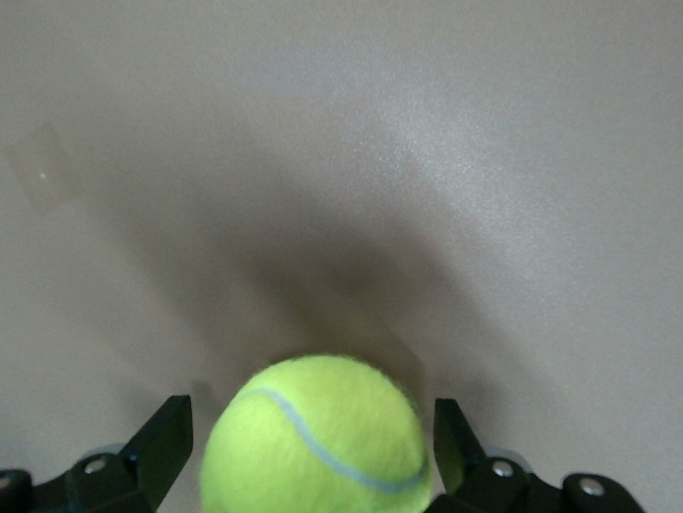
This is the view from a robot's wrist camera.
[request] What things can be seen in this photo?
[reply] A yellow-green tennis ball, two black gripper jaws and a plain greyish surface with a small tan square patch are in view.
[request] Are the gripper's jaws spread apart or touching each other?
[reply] The gripper's jaws are spread apart.
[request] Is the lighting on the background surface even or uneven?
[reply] Uneven, with soft shadows and a glare
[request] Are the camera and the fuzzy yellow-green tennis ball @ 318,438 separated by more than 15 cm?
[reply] No
